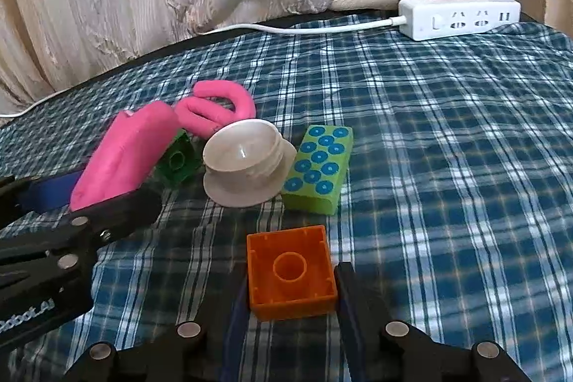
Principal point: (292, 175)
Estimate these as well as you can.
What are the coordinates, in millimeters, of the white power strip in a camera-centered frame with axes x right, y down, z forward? (189, -201, 278)
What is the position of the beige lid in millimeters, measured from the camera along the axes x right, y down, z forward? (-30, -19, 178)
